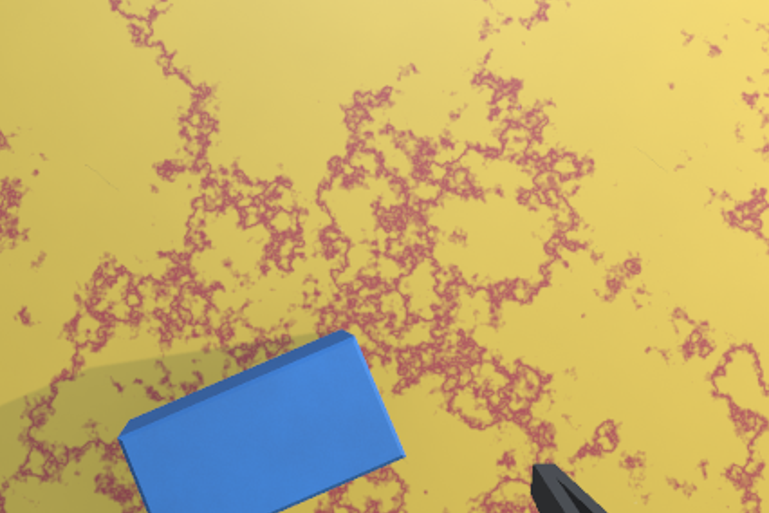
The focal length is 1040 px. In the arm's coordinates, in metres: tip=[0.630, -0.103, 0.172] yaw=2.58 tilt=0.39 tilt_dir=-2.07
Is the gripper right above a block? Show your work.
Block: at (259, 443)
Where the gripper would land: (222, 347)
Error right in the picture ~ 0.013 m
Error up in the picture ~ -0.028 m
Picture right, in the arm's axes = (cos(yaw), sin(yaw)) = (cos(2.58), sin(2.58)) = (-0.846, 0.533)
Picture up, in the arm's axes = (-sin(yaw), cos(yaw)) = (-0.533, -0.846)
Move = error right * picture right + error up * picture up = 0.013 * (-0.846, 0.533) + (-0.028) * (-0.533, -0.846) = (0.004, 0.031) m
New position = tip + move = (0.630, -0.103) + (0.004, 0.031) = (0.634, -0.072) m
Distance to move = sqrt(0.004**2 + 0.031**2) = 0.031 m
Lined up (within 0.02 m)? 0.031 >= 0.02, so no
